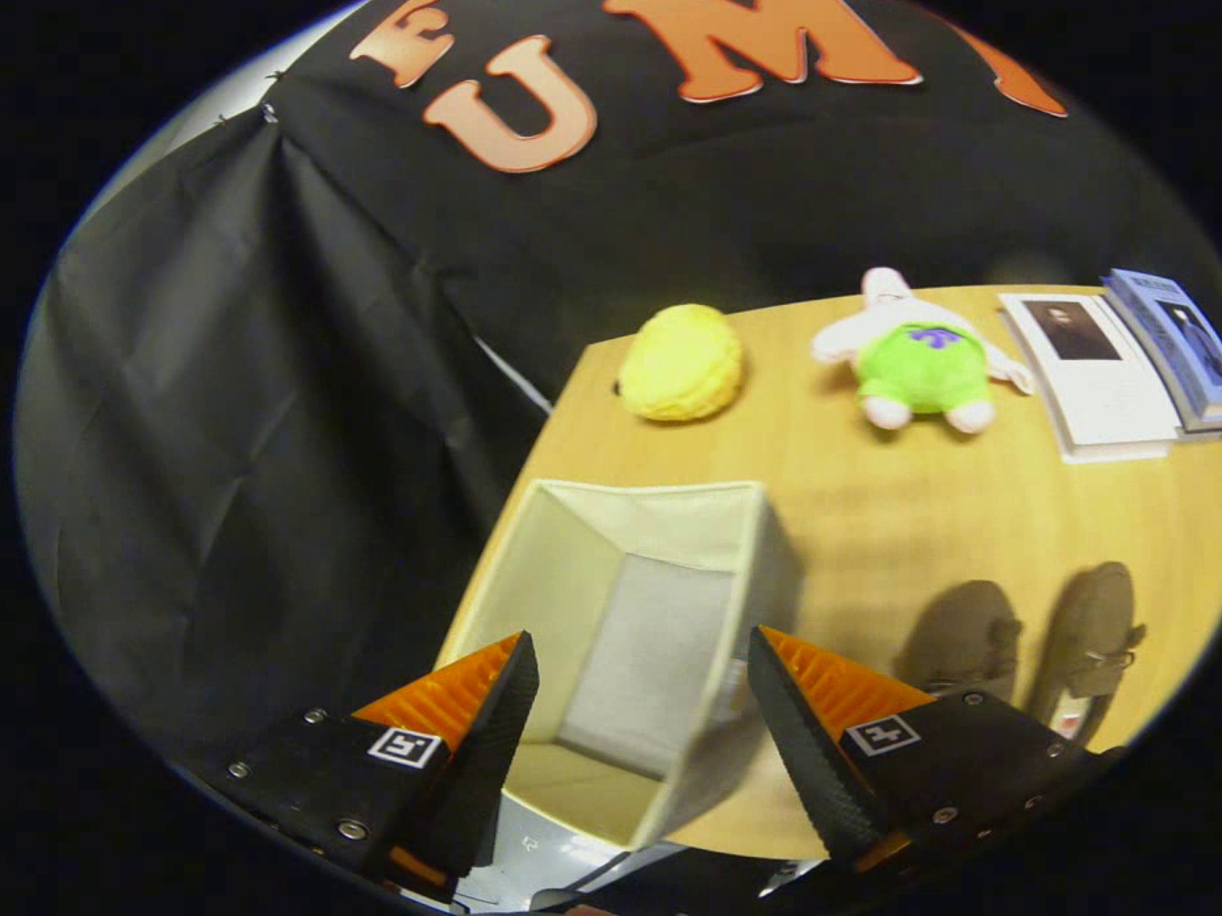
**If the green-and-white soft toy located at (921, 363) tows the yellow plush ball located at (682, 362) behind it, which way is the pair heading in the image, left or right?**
Right.

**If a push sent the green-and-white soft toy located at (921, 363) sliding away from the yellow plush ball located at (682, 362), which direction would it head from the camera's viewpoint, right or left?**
Right.

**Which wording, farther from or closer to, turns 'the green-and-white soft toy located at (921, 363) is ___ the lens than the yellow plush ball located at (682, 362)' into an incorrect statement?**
Farther from.

